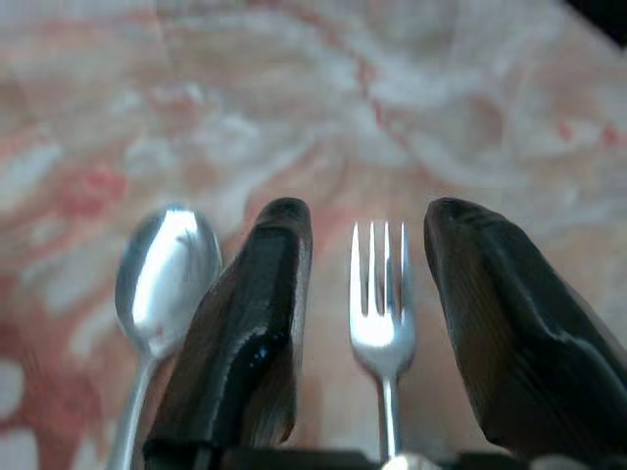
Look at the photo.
Is it the case that point <152, 248> is closer to the camera than point <596, 184>?
=> Yep
Farther one, point <282, 38> or the spoon located at <164, 273>?
=> Point <282, 38> is more distant.
Looking at this photo, what's the depth of the fork located at <383, 304> in millimeters?
=> Depth: 149 mm.
Tell me the distance from the viewpoint to point <587, 284>. Measure in millimeters.
=> Point <587, 284> sits about 154 mm away.
Compared with point <550, 232>, is point <70, 446> closer to the camera?
=> Yep
Compute the depth of point <377, 219> in camera coordinates. Measure in millimeters.
=> Approximately 183 mm.
